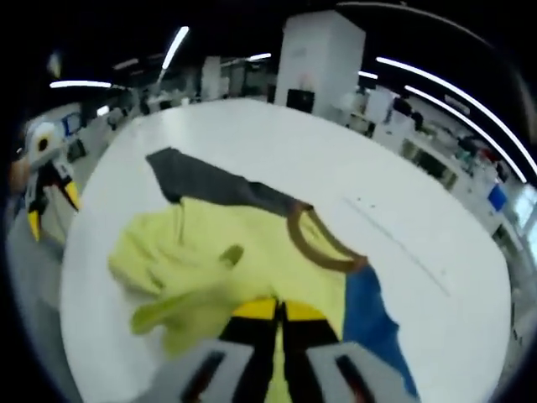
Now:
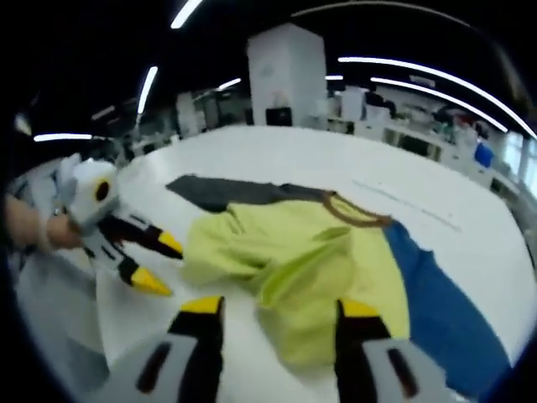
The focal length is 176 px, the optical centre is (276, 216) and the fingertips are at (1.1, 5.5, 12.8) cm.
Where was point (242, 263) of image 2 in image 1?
[147, 274]
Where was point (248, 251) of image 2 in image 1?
[157, 263]
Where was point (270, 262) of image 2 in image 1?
[166, 286]
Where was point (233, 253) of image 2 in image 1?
[145, 259]
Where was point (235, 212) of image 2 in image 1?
[184, 208]
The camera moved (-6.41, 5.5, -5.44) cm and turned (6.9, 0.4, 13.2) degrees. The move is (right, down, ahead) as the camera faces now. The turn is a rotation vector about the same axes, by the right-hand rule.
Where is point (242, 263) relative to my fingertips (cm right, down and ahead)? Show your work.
In image 1: (147, 274)
Lens distortion: too large to triangulate
Depth ≈ 18.6 cm
Right of the camera ≈ -3.8 cm
Down from the camera ≈ 5.2 cm
From the fingertips = (right, down, depth) - fingertips = (-3.8, 5.2, 18.6) - (1.1, 5.5, 12.8) = (-4.9, -0.3, 5.8) cm
Between the fingers? no
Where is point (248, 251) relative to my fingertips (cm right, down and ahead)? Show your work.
In image 1: (157, 263)
Lens distortion: too large to triangulate
Depth ≈ 18.9 cm
Right of the camera = (x - centre x) * depth / focal length = (248 - 276) * 18.9 / 176 = -3.0 cm
Down from the camera = (y - centre y) * depth / focal length = (251 - 216) * 18.9 / 176 = 3.8 cm
From the fingertips = (right, down, depth) - fingertips = (-3.0, 3.8, 18.9) - (1.1, 5.5, 12.8) = (-4.1, -1.7, 6.1) cm
Between the fingers? no
